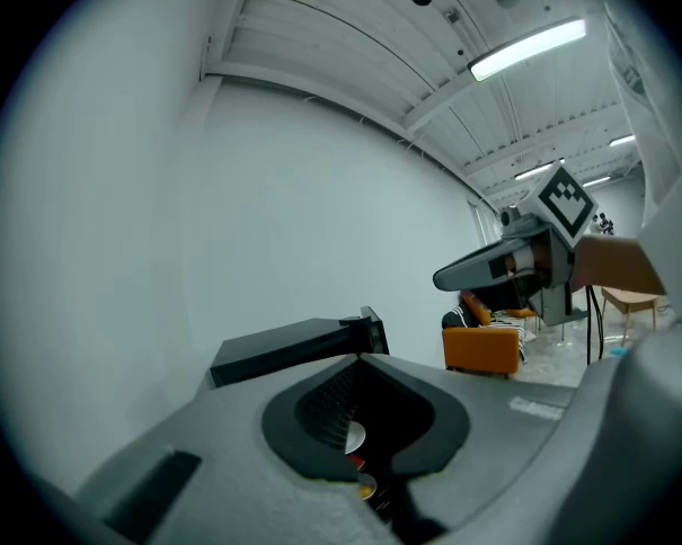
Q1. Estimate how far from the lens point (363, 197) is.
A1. 116.7 centimetres

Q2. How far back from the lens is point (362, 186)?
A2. 118.2 centimetres

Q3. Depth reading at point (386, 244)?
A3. 119.2 centimetres

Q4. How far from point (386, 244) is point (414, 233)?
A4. 42.4 centimetres

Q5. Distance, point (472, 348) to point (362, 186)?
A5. 165.6 centimetres

